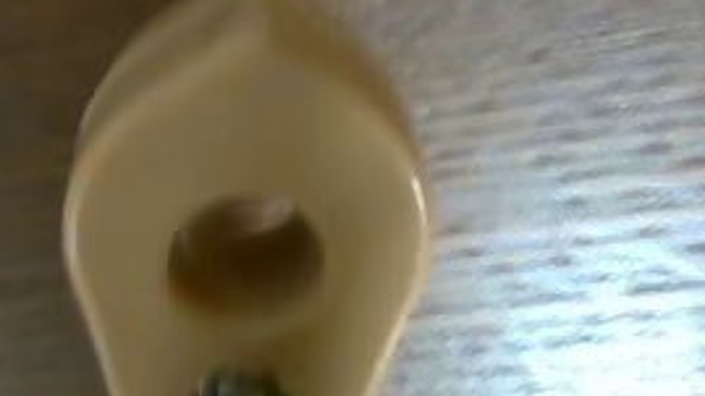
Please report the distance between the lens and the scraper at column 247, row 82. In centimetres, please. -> 6.2
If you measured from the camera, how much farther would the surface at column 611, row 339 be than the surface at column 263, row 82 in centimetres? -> 4.0
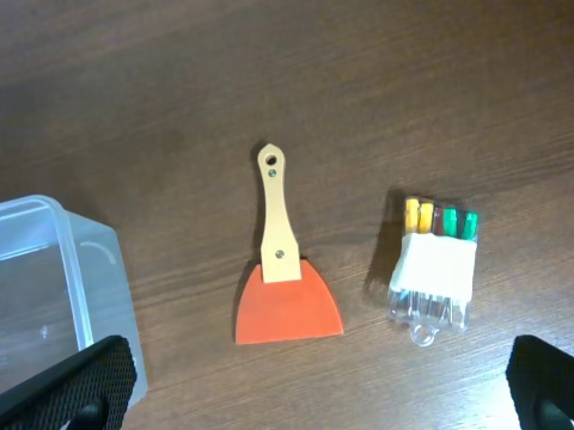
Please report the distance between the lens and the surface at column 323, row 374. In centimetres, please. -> 34.9
